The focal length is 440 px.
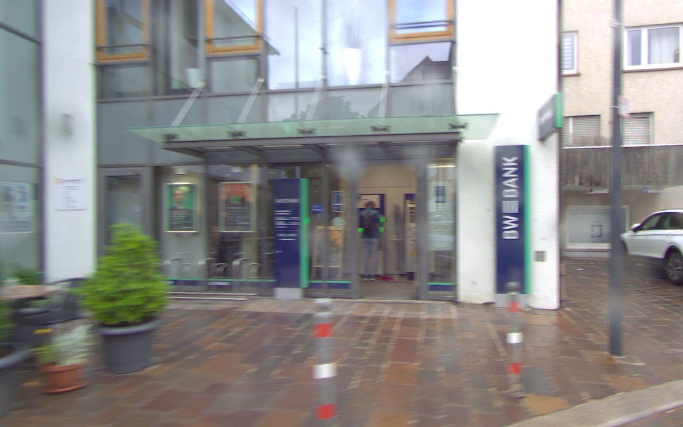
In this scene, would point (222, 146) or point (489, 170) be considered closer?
point (489, 170)

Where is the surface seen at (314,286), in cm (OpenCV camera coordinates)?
(-45, 121, 749)

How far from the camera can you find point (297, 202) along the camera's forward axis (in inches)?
284

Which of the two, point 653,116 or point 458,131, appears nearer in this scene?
point 458,131

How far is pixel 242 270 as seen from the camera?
8.08m

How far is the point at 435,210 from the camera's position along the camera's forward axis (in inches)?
281

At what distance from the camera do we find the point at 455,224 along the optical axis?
22.8 ft

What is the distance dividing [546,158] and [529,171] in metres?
0.31

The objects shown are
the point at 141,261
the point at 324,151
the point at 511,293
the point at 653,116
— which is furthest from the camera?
the point at 653,116

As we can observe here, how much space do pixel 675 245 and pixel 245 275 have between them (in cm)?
940

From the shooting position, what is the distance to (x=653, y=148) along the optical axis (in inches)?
478

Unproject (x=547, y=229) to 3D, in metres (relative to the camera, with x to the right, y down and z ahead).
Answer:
(3.23, 0.24, 6.64)

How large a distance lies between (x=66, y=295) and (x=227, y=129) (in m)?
4.69

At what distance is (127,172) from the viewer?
334 inches

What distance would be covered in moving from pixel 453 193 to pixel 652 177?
29.2 ft

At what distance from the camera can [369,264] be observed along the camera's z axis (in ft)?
31.8

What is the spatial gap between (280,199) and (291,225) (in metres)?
0.47

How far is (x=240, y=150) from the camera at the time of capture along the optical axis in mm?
7721

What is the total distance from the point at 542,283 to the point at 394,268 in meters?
3.79

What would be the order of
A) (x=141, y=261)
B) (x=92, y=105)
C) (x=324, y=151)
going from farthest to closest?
1. (x=92, y=105)
2. (x=324, y=151)
3. (x=141, y=261)

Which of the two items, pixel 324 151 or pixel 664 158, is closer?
pixel 324 151

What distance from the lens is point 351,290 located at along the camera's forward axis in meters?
7.33

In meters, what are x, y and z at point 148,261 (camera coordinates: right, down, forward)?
(-1.82, 0.44, 4.20)
